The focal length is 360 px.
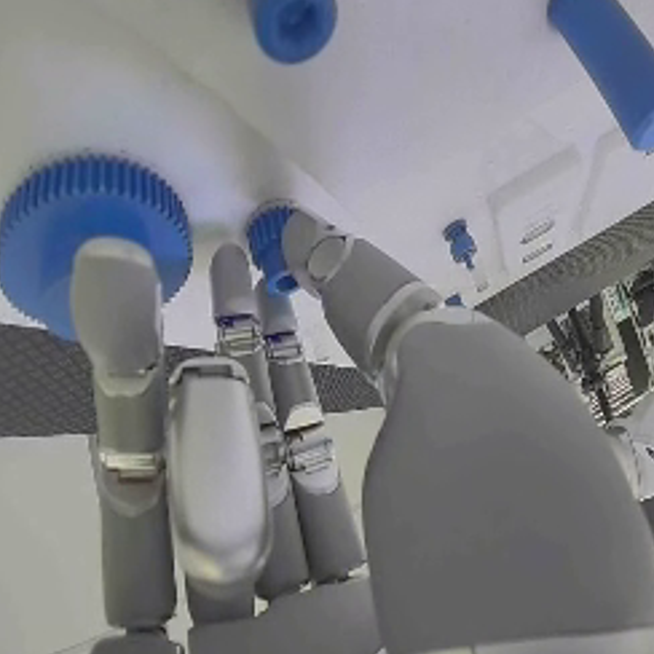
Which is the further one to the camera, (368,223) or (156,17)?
(368,223)

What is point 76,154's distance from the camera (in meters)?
0.078

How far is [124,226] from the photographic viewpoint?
0.089 m

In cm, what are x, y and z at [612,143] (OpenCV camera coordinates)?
(14.8, -8.3, 14.7)

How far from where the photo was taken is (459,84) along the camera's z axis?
93mm

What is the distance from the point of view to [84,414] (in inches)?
8.19

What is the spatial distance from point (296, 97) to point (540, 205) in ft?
0.530

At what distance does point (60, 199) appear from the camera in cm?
7.5

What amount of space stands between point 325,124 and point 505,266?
0.206m

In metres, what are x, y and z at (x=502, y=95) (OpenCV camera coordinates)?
(0.053, -0.060, 0.098)

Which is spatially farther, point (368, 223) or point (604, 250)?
point (604, 250)

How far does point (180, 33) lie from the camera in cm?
6.2

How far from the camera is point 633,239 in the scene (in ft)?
1.096

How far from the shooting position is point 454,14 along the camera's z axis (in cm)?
7.2

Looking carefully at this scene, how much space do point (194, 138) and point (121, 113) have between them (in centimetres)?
2.0

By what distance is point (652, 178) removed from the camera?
0.631 ft

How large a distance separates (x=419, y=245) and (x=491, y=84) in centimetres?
9.2

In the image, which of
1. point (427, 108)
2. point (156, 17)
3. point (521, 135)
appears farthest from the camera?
point (521, 135)

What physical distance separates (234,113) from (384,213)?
0.075 meters

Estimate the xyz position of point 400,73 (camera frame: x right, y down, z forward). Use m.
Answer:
(0.018, -0.054, 0.086)

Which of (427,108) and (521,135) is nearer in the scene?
(427,108)

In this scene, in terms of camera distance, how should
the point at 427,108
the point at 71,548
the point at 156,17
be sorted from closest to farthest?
the point at 156,17 < the point at 427,108 < the point at 71,548

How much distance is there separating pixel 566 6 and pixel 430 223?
109 millimetres
